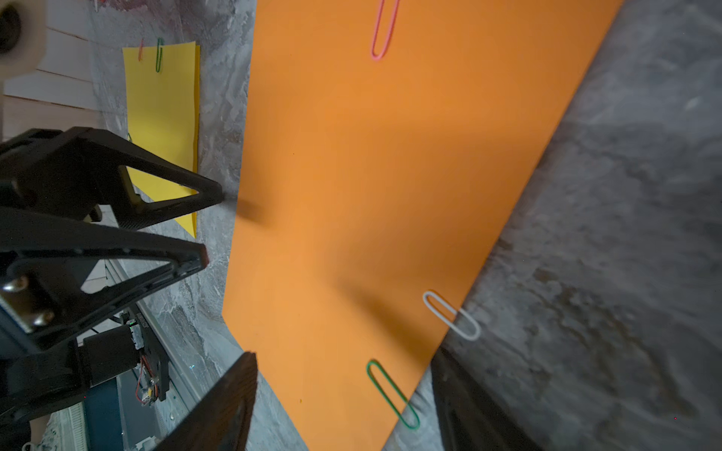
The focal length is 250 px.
the yellow sheet seen at (x=162, y=109) depth (from camera) (millimetres): 246
the white clip seen at (x=451, y=315) camera depth (millimetres): 92
which nearer the surface at (x=402, y=380) or the surface at (x=259, y=184): surface at (x=402, y=380)
